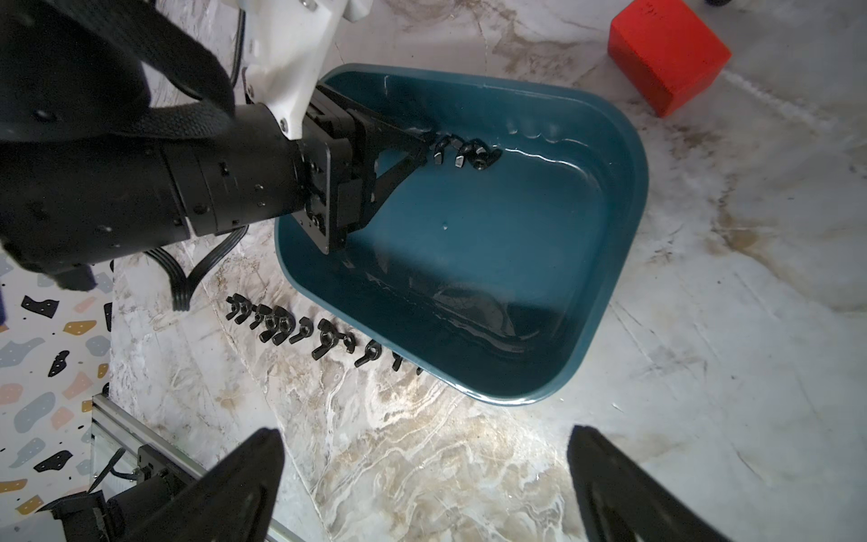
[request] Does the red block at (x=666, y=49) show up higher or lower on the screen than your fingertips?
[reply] Higher.
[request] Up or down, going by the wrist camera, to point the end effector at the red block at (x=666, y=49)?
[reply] up
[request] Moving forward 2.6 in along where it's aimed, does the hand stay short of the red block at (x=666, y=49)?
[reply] Yes.
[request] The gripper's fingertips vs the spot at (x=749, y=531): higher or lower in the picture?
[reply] Higher.
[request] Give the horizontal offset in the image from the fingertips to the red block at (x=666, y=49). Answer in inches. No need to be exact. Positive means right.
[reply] +5
